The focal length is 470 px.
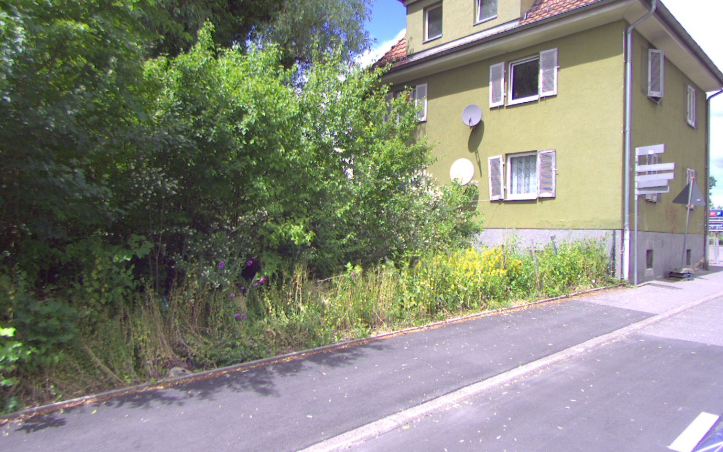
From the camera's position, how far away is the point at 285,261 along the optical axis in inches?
260

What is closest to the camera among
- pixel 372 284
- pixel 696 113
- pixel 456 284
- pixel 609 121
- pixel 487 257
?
pixel 372 284

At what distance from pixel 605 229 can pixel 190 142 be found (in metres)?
11.1

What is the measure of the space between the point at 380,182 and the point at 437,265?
6.11 feet

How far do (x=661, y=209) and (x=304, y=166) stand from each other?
1201 cm

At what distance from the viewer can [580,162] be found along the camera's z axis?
43.4 feet

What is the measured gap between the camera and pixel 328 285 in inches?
284

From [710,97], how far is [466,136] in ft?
33.4

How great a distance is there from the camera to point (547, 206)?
13.8 meters

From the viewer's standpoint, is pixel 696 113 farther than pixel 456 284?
Yes

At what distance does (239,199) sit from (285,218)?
1052mm

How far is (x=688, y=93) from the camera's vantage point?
16.6 metres

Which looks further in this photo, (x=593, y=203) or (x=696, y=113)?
(x=696, y=113)

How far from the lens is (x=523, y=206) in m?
14.3

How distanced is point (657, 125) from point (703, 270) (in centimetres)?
633

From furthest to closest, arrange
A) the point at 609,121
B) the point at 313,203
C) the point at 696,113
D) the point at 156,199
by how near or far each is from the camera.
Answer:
the point at 696,113 > the point at 609,121 > the point at 313,203 > the point at 156,199

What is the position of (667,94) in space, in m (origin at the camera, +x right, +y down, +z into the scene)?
(9.01, -3.77, 14.95)

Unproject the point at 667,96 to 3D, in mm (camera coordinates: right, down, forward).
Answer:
(9018, -3714, 14945)

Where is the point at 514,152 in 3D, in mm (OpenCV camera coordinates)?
(4527, -2112, 14666)

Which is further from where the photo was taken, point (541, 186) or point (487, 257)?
point (541, 186)

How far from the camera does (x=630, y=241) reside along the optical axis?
40.9ft

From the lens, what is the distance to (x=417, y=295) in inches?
294

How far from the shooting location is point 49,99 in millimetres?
3988
